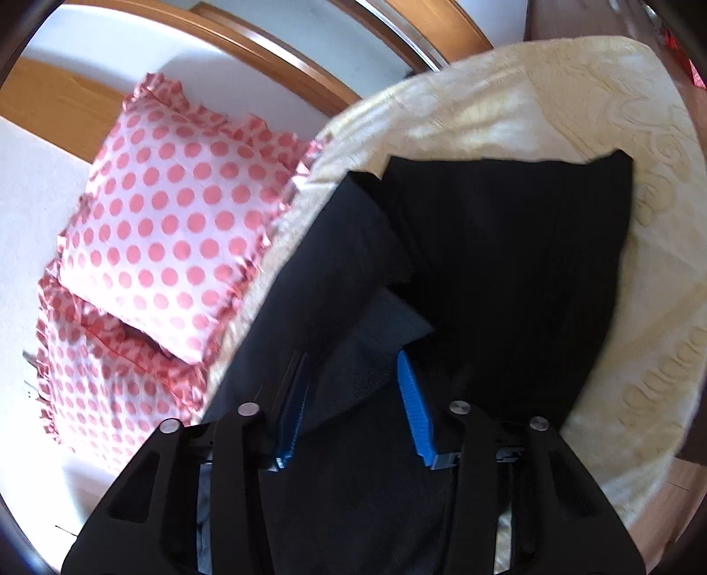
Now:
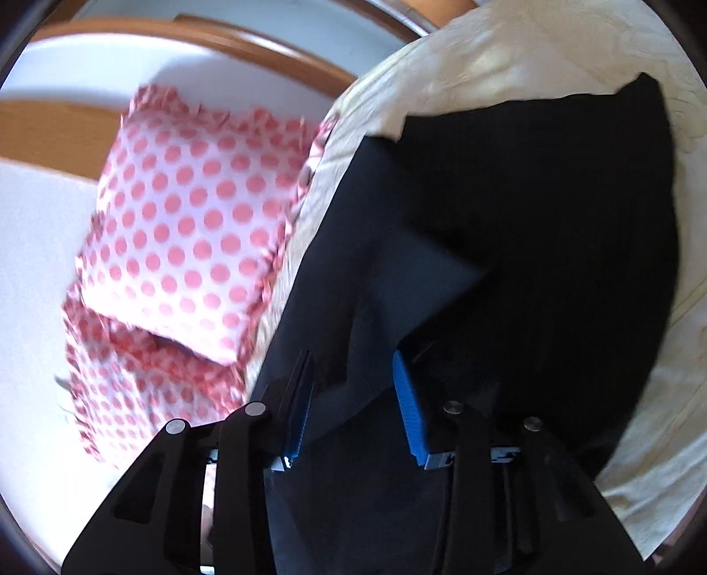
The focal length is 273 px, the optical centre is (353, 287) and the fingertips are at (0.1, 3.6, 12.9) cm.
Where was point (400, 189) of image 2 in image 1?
[373, 225]
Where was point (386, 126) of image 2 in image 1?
[371, 162]
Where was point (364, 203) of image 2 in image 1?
[339, 232]
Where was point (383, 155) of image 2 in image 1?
[363, 191]
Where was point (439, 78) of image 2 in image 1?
[429, 121]
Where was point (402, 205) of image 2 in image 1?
[373, 240]
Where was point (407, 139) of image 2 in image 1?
[389, 179]
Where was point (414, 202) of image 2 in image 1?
[384, 239]
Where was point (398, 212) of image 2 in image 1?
[368, 245]
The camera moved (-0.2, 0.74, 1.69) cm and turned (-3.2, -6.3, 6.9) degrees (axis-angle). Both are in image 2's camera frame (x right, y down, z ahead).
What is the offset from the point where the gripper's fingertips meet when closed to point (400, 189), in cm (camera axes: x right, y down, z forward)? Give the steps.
Match in image 1: (373, 225)
Lens distortion: too large to triangulate
Depth by eye ≈ 14.4 cm
Right of the camera ≈ 2.6 cm
Down from the camera ≈ -5.5 cm
Offset = (right, down, depth) - fingertips = (2.6, -5.5, 14.4) - (0.1, 3.6, 12.9) = (2.5, -9.1, 1.5) cm
Is that point where the fingertips would close? no
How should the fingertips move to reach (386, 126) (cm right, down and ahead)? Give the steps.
Match in image 1: (371, 162)
Lens distortion: too large to triangulate
Depth by eye ≈ 20.8 cm
Right of the camera ≈ 2.9 cm
Down from the camera ≈ -14.1 cm
Offset = (right, down, depth) - fingertips = (2.9, -14.1, 20.8) - (0.1, 3.6, 12.9) = (2.8, -17.7, 7.9) cm
Is that point where the fingertips would close? no
